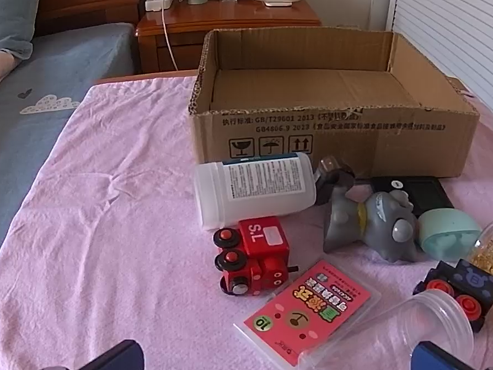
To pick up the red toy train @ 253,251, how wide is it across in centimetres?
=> about 5.1 cm
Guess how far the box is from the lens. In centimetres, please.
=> about 31.5 cm
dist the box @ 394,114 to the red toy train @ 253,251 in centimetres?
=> about 16.3 cm
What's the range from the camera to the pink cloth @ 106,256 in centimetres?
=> about 30.3 cm
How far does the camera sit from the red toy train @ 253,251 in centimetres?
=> about 27.2 cm
